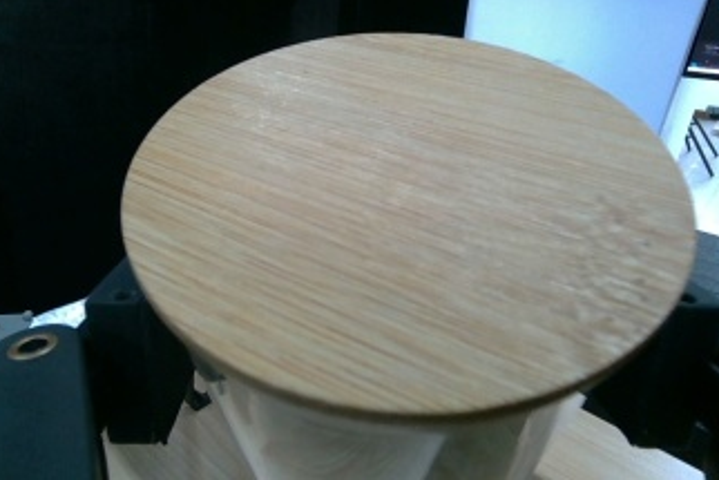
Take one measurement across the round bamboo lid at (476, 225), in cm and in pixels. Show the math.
Actual size ≈ 8.4 cm
Opposite edges: (123, 225), (693, 225)
Apparent size = 693 - 123 = 570 px
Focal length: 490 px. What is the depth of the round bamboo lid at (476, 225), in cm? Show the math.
Depth = focal length · actual size / apparent size = 490 · 8.4 / 570 = 7.2 cm
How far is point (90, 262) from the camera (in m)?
1.278
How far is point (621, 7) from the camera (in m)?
1.495
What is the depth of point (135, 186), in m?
0.080
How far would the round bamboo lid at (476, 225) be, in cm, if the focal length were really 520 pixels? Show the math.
Depth = focal length · actual size / apparent size = 520 · 8.4 / 570 = 7.7 cm
